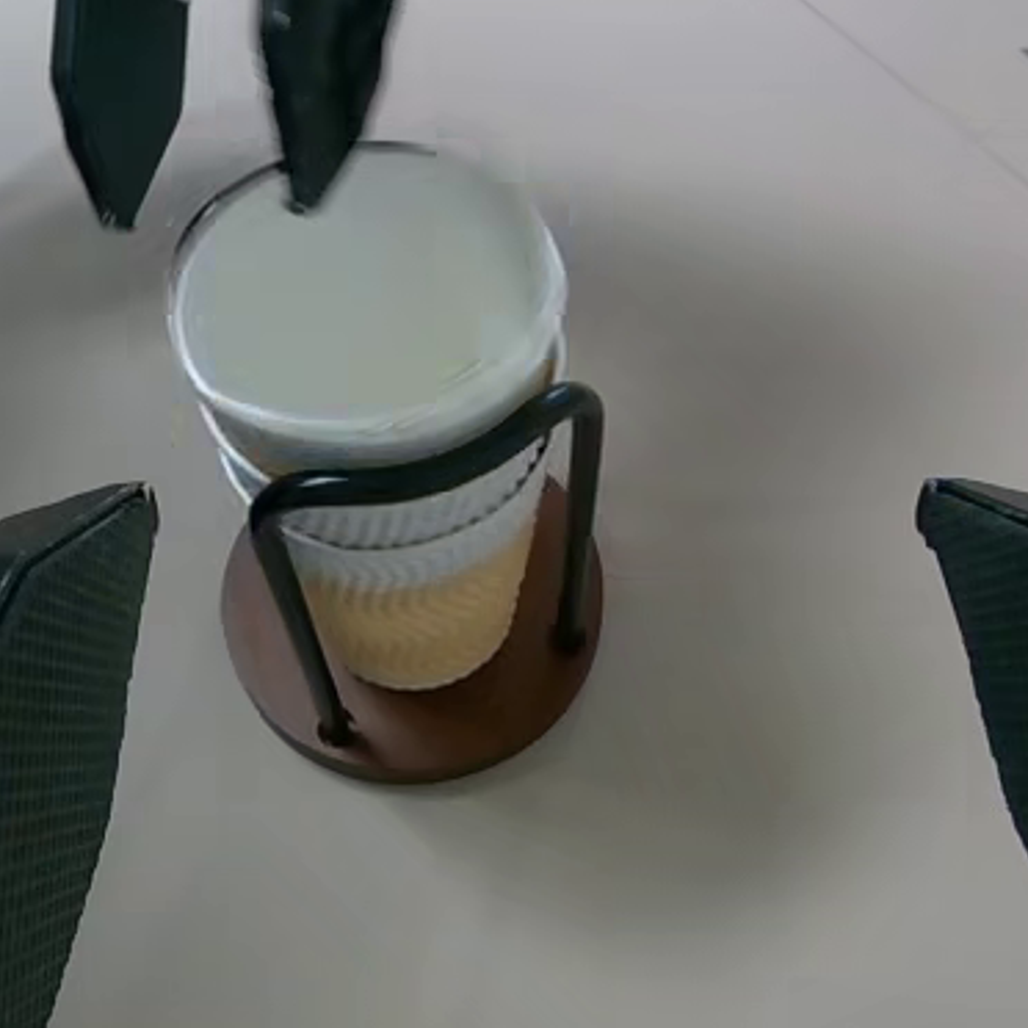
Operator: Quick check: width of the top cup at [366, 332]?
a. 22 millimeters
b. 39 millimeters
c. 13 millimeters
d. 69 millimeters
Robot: d
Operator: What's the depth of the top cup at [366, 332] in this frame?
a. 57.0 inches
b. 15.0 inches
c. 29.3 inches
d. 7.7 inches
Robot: d
